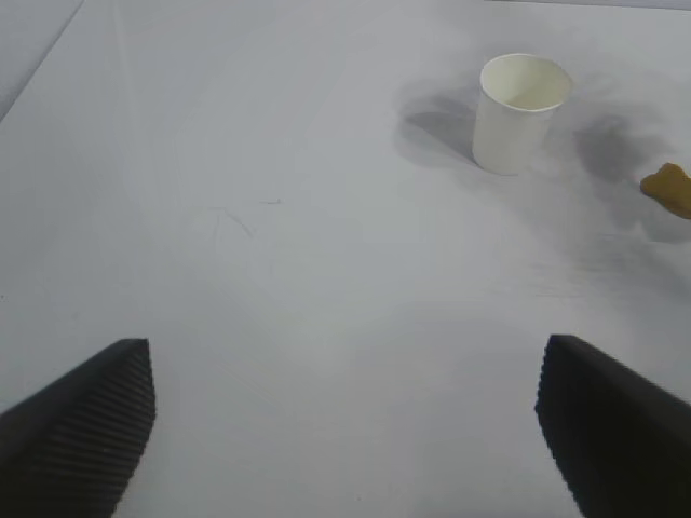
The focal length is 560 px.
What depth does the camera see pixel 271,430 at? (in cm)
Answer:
36.3 centimeters
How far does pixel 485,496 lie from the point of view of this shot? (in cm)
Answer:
33.9 centimeters
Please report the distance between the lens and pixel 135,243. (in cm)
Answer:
45.2 centimeters
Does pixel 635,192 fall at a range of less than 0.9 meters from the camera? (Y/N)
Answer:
Y
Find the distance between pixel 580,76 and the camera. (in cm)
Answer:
59.2 centimeters
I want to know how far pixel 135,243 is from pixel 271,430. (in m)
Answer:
0.194 meters
